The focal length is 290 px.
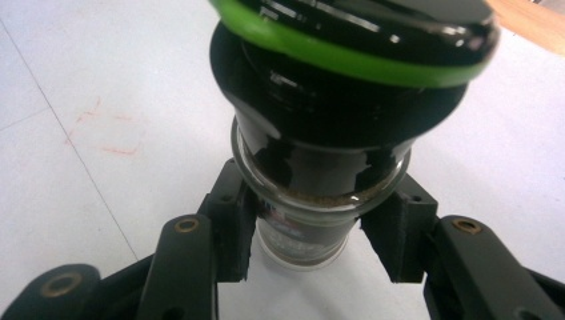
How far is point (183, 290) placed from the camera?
0.049 meters

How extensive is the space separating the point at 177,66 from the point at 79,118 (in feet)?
0.222

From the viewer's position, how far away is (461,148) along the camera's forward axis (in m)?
0.167

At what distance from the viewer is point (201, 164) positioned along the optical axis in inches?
6.23

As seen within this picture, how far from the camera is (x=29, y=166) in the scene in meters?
0.155

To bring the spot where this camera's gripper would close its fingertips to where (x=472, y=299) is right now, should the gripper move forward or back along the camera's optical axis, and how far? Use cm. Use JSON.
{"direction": "back", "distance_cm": 6.2}

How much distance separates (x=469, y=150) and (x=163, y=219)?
0.567 ft

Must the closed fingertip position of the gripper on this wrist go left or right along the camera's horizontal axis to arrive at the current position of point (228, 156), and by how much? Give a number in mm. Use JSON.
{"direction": "left", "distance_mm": 38}

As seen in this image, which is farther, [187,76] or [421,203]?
[187,76]

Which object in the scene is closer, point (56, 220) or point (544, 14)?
point (56, 220)

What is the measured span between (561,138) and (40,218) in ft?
0.956

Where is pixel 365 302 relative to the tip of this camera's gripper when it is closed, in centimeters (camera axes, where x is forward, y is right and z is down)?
(1.4, 2.8, 5.6)

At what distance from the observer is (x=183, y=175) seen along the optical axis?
15.5 cm

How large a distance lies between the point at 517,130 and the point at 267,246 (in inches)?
6.71

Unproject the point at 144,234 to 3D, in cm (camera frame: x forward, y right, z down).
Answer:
(13.8, -6.6, 3.6)

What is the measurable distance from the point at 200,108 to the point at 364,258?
0.410ft

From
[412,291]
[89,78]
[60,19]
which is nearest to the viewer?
[412,291]

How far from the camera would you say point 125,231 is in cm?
13.9

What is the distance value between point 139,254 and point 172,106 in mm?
89

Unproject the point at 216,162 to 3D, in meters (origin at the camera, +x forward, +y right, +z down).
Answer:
(0.159, -0.036, 0.001)

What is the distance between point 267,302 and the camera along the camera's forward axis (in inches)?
4.93

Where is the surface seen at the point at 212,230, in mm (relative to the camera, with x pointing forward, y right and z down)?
(67, -16, 16)

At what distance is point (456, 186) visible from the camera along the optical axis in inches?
6.12

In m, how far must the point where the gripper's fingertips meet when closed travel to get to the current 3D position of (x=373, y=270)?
0.059

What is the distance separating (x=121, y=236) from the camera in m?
0.137

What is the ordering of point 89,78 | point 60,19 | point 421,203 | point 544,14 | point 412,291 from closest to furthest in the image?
point 421,203
point 412,291
point 89,78
point 60,19
point 544,14

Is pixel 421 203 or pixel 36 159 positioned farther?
pixel 36 159
